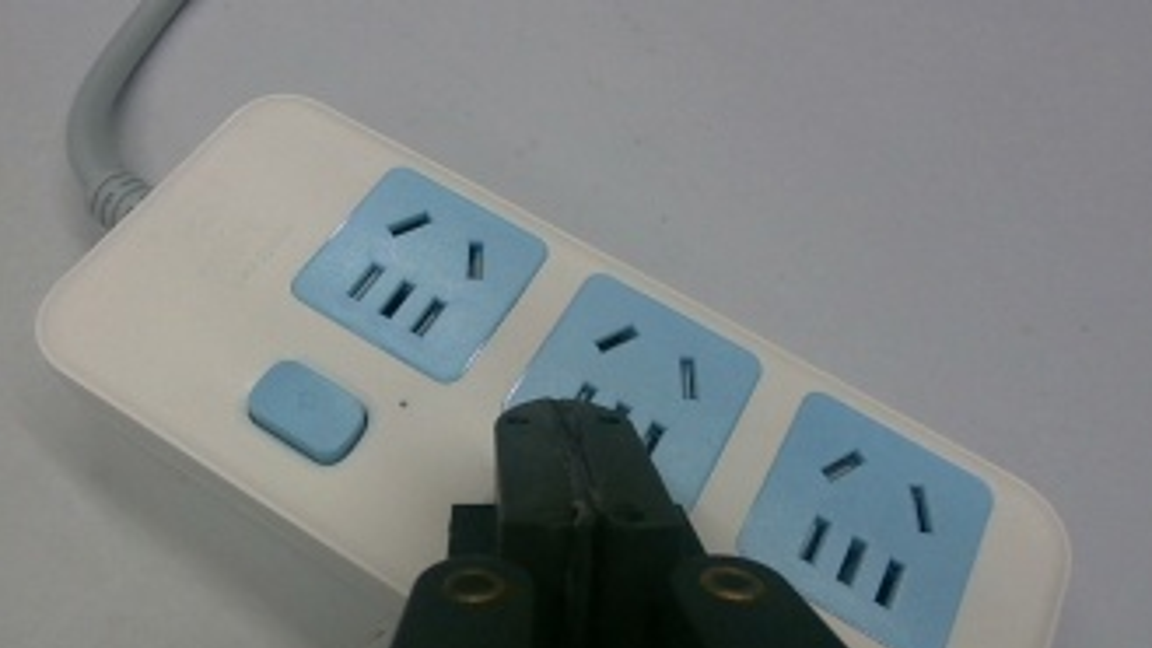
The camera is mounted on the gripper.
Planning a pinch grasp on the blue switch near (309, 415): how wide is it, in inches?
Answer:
0.5 in.
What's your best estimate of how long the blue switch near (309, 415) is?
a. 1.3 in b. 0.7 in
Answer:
b
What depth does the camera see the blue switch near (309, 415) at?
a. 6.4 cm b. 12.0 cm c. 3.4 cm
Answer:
b
